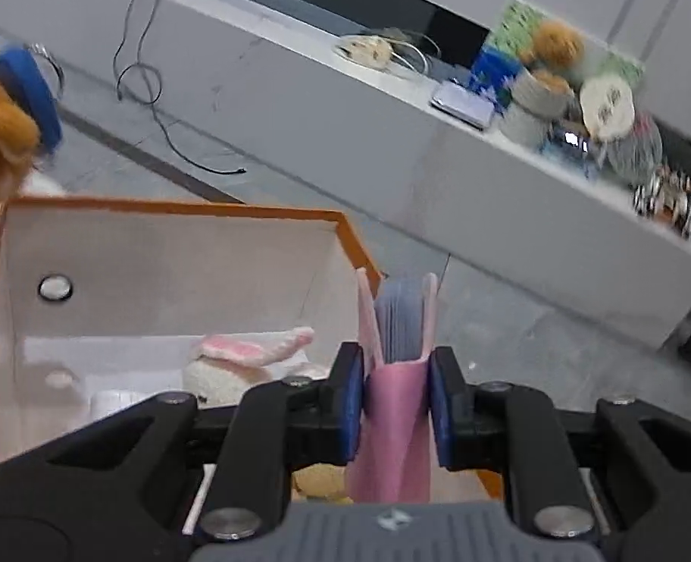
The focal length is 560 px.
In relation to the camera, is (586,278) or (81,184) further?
(586,278)

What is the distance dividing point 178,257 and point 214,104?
1.14m

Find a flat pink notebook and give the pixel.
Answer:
(394, 441)

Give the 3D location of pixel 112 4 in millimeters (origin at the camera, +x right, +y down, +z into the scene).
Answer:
(-648, -719, 1305)

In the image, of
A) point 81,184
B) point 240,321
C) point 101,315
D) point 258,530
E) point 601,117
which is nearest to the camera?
point 258,530

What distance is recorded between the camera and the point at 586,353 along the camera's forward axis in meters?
1.26

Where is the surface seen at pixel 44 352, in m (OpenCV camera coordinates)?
(-0.200, 0.051, 0.336)

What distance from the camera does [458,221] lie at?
4.386ft

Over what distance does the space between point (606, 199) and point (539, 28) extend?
446 mm

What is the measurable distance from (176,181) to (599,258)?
1.01 metres

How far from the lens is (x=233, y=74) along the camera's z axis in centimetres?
131.1

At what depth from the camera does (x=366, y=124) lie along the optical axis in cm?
127.7

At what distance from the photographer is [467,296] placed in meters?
1.28

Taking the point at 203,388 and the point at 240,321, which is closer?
the point at 203,388

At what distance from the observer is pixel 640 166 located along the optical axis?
1.28 metres

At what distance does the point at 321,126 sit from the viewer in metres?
1.31

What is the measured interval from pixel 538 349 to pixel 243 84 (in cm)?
93.7

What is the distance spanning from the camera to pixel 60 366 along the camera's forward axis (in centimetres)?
33.3
